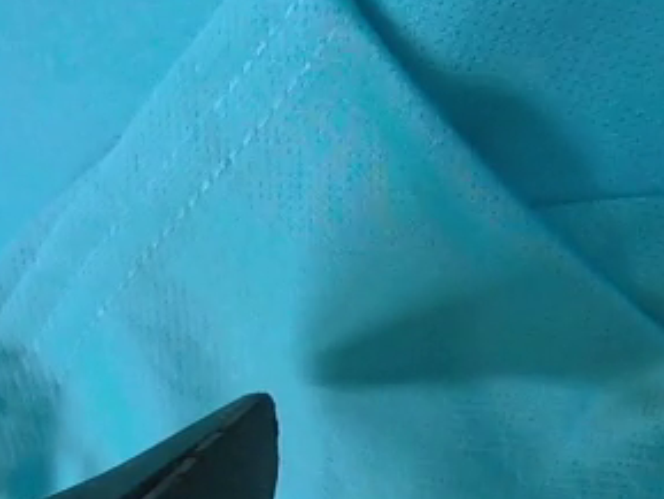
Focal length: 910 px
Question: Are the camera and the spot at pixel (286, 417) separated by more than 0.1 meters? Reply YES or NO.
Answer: YES

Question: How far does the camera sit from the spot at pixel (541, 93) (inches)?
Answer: 5.1 inches

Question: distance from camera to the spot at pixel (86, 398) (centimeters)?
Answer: 18.9 centimeters

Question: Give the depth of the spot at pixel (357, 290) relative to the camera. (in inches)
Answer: 6.0 inches

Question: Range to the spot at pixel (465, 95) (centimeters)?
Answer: 13.5 centimeters

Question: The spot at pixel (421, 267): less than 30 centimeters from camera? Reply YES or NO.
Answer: YES

